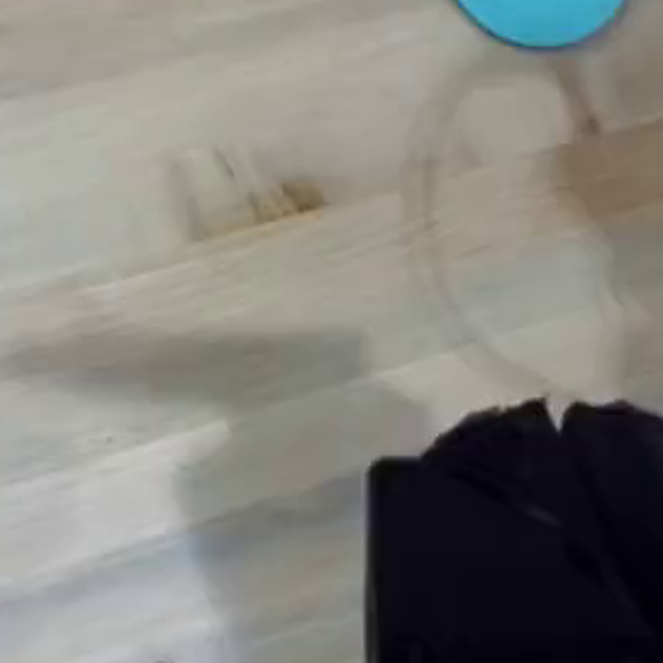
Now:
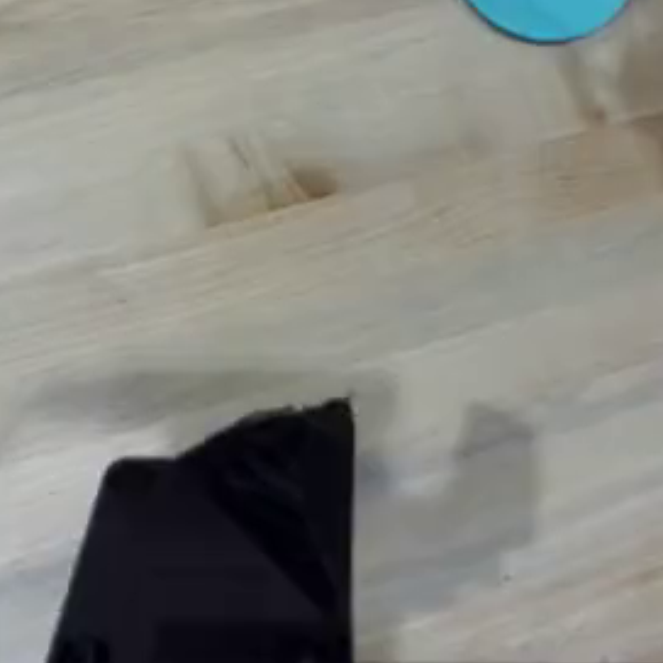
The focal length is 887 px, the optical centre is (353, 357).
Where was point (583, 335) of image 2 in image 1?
[575, 349]
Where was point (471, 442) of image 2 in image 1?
hidden
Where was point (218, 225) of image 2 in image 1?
[203, 240]
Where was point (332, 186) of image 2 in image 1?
[321, 198]
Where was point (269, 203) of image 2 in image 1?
[256, 216]
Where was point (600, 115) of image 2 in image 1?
[594, 124]
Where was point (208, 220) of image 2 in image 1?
[193, 235]
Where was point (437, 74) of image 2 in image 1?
[429, 81]
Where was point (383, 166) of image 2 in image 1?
[374, 178]
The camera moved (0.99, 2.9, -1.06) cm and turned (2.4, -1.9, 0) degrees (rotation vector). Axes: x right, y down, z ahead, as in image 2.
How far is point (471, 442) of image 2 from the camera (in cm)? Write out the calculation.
Same point in image 1: hidden, so can't triangulate
Estimated depth ~ 48.4 cm
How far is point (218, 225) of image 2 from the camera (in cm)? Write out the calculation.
Same point in image 1: (203, 240)
Lens distortion: small
Without the rotation = (203, 240) rotated by (-2.4, 1.9, 0) degrees = (234, 278)
Disparity in y = 278 - 225 = 53 px
Pixels from centre = 278 - 357 = -79 px
Depth = (focal length * move down - pixels from centre * move ahead) / disparity = (887 * 2.9 - (-79) * (-1.06)) / 53 = (2572.3 - 83.74) / 53 = 2488.56 / 53 = 47.0 cm
